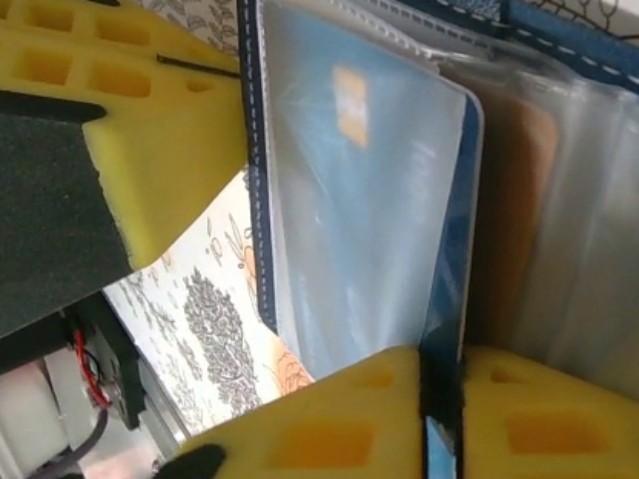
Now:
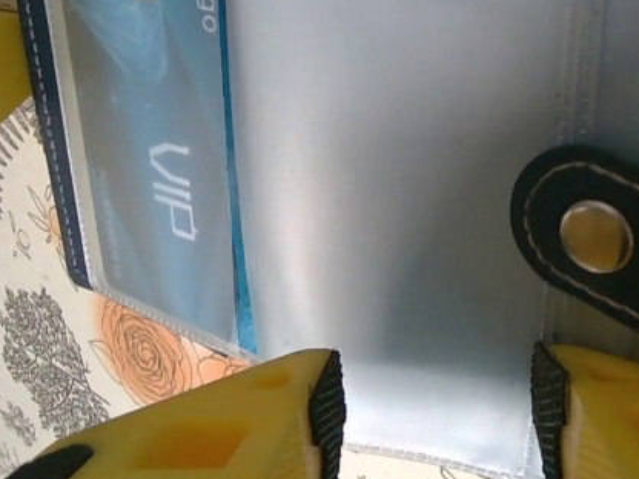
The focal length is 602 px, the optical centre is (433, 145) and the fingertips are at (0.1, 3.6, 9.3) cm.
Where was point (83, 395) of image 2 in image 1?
[249, 390]
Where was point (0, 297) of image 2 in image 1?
[189, 268]
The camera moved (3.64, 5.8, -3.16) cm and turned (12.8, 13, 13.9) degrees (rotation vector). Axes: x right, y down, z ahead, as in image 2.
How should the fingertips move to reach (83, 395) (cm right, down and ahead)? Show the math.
Same point in image 1: (249, 390)
Lens distortion: small
With the camera's turn undone = (249, 390) rotated by (-12.8, -13, -13.9) degrees = (148, 670)
Disparity in y = 670 − 395 = 275 px
Pixels from centre = 670 − 145 = 525 px
Depth = (focal length × move down − pixels from centre × move ahead) / disparity = (602 × 5.8 − 525 × (-3.16)) / 275 = (3491.6 − (-1659)) / 275 = 5150.6 / 275 = 18.7 cm
Right of the camera ≈ -11.0 cm
Down from the camera ≈ 7.9 cm
Offset = (right, down, depth) − fingertips = (-11.0, 7.9, 18.7) − (0.1, 3.6, 9.3) = (-11.1, 4.3, 9.4) cm
Would closing now pinch that exact spot? no
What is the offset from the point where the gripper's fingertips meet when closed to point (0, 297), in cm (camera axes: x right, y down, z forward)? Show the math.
Same point in image 1: (189, 268)
Lens distortion: small
With the camera's turn undone = (189, 268) rotated by (-12.8, -13, -13.9) degrees = (44, 534)
Disparity in y = 534 − 297 = 237 px
Pixels from centre = 534 − 145 = 389 px
Depth = (focal length × move down − pixels from centre × move ahead) / disparity = (602 × 5.8 − 389 × (-3.16)) / 237 = (3491.6 − (-1229.24)) / 237 = 4720.84 / 237 = 19.9 cm
Right of the camera ≈ -14.5 cm
Down from the camera ≈ 5.1 cm
Offset = (right, down, depth) − fingertips = (-14.5, 5.1, 19.9) − (0.1, 3.6, 9.3) = (-14.6, 1.5, 10.6) cm
Would closing now pinch that exact spot? no
